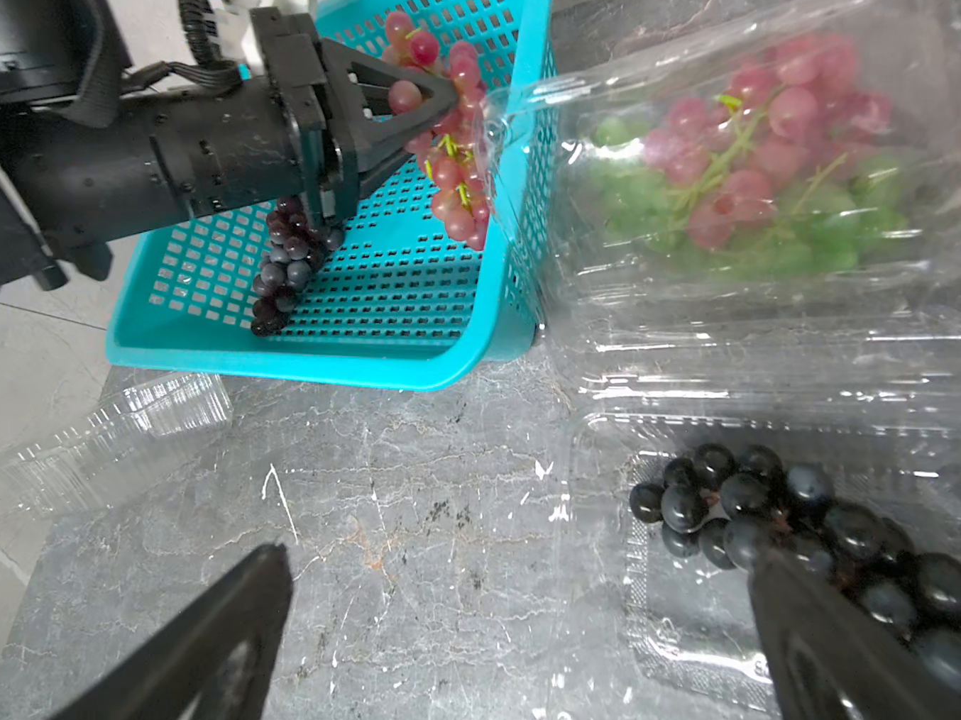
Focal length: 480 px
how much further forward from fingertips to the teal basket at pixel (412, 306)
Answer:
24.6 cm.
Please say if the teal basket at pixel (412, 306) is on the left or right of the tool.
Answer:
Left.
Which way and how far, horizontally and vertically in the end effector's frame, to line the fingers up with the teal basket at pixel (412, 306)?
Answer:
8.6 cm to the left / 7.4 cm down.
